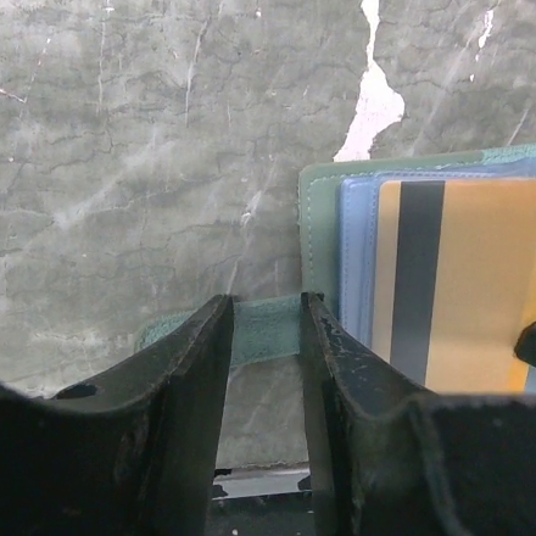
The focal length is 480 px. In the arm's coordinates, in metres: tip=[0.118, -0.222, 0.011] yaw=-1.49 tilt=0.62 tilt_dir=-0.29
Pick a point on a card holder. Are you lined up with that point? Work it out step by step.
Card holder: pixel (320, 233)
Where the gripper would land if lowered vertically: (282, 298)
Error right in the image ≈ 0.012 m
Error up in the image ≈ 0.022 m
Image right, in the arm's axes = (cos(yaw), sin(yaw)) = (cos(-1.49), sin(-1.49)) = (0.081, -0.997)
Image up, in the arm's axes = (-sin(yaw), cos(yaw)) = (0.997, 0.081)
Move = error right × image right + error up × image up = 0.012 × (0.081, -0.997) + 0.022 × (0.997, 0.081) = (0.023, -0.010) m
Goal = tip + move = (0.118, -0.222) + (0.023, -0.010) = (0.141, -0.232) m
Distance to move = √(0.023² + (-0.010)²) = 0.025 m
Lined up (within 0.02 m)? 0.025 ≥ 0.02, so no
